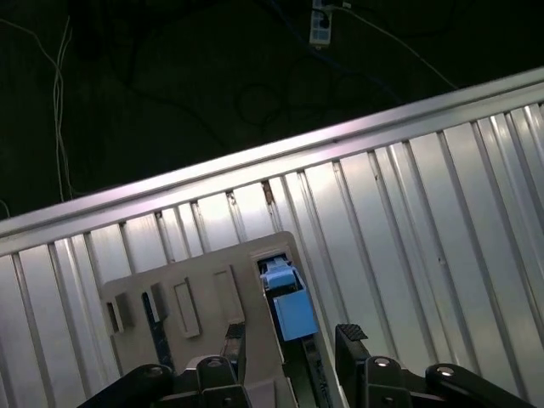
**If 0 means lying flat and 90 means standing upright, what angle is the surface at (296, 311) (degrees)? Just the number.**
1

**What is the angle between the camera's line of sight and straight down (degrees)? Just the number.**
5

